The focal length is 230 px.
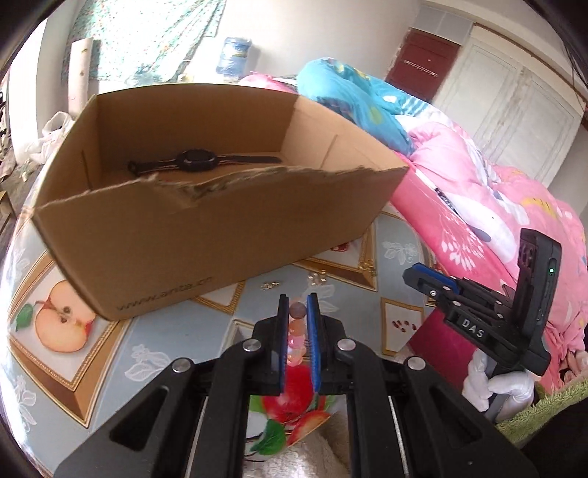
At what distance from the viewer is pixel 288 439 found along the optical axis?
11.9 centimetres

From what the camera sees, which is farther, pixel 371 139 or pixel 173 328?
pixel 371 139

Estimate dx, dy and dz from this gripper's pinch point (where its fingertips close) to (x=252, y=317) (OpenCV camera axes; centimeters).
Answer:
(-3.4, 2.2, 4.5)

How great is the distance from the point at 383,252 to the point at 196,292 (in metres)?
0.232

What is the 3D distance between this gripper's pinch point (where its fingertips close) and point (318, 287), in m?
0.090

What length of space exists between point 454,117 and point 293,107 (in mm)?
2713

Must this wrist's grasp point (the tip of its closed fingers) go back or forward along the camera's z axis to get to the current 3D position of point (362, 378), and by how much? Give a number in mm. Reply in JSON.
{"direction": "back", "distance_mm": 72}

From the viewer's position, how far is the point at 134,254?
0.314 ft

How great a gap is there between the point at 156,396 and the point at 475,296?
0.885ft

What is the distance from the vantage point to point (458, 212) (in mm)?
480

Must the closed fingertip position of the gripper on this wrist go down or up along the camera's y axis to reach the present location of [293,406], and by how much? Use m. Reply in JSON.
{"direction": "down", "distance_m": 0.081}

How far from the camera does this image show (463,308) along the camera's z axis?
5.91 inches

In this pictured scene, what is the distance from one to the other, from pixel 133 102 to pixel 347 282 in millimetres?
328

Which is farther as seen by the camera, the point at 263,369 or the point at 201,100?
the point at 201,100

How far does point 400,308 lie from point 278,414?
17.8 centimetres

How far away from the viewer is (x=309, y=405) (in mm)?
141

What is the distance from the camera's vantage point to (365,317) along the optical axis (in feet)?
0.696

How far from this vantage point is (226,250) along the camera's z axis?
143 mm

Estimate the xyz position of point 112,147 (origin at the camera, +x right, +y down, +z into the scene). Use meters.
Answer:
(-0.229, -0.126, 0.195)

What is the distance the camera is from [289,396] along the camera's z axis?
0.140 m

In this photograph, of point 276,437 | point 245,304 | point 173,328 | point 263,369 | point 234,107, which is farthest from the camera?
point 234,107

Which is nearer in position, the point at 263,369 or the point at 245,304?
the point at 263,369

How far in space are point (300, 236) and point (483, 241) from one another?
0.523 metres

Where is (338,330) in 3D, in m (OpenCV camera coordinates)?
(0.018, 0.034, 0.088)

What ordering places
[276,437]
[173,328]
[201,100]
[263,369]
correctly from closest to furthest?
[263,369] → [276,437] → [173,328] → [201,100]

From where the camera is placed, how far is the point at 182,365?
63 mm

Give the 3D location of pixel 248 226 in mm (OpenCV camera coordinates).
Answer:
(-28, -13, 136)
